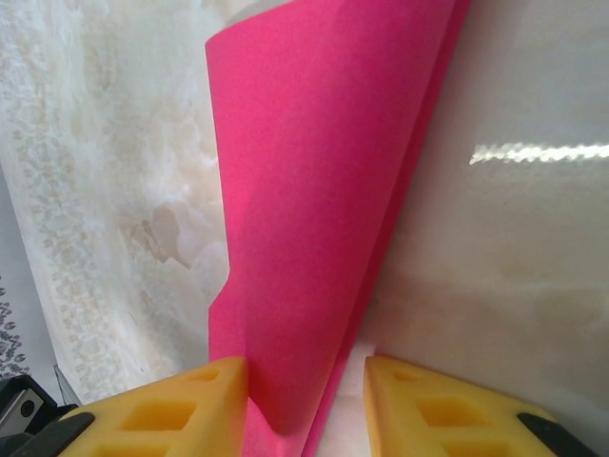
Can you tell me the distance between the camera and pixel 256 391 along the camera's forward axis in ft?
0.352

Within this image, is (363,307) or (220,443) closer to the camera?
(220,443)

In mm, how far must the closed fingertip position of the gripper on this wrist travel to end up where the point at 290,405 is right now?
19

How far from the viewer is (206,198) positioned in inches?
5.21

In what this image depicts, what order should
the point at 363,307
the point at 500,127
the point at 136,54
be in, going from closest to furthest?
the point at 500,127
the point at 363,307
the point at 136,54

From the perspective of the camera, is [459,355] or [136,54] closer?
[459,355]

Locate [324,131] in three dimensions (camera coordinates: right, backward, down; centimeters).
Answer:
(0.4, -7.7, -2.1)

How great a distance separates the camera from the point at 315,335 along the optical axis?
0.094 meters

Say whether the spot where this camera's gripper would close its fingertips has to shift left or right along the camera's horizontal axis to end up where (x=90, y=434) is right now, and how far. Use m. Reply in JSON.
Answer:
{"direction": "left", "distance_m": 0.034}

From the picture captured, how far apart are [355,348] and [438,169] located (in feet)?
0.168

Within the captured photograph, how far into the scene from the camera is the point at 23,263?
57.5cm

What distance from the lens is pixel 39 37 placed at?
23.4cm

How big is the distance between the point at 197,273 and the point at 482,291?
0.112m

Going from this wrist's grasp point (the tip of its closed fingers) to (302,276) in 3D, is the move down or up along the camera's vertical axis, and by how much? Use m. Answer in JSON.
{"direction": "up", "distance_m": 0.025}

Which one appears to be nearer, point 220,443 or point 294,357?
point 220,443

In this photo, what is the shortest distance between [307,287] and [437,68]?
0.176ft

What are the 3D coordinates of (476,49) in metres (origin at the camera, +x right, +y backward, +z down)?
(0.028, -0.061, -0.030)

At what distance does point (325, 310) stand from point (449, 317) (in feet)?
0.094

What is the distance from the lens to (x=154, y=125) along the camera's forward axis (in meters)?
0.148

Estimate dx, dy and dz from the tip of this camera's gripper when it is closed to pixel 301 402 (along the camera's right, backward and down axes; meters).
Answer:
(-0.002, -0.012, 0.013)

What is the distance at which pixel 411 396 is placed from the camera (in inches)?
2.71

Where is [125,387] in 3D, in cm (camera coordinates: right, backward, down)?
(-14.1, -29.1, 12.1)

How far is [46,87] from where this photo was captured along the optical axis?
25.1 centimetres

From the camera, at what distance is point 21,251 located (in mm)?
571

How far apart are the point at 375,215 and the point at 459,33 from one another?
0.036 meters

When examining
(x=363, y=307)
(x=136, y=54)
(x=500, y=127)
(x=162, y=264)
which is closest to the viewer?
(x=500, y=127)

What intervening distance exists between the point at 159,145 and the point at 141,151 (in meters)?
0.019
